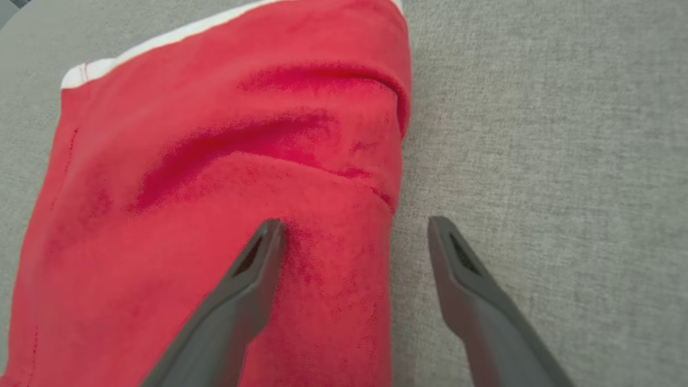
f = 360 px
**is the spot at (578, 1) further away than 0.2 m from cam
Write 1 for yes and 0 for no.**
0

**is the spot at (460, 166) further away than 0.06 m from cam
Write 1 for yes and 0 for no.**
1

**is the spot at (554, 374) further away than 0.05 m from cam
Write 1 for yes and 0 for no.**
1

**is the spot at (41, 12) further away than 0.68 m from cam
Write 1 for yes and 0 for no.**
0

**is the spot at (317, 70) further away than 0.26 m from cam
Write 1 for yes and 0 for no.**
0

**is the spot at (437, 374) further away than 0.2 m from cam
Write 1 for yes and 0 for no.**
0

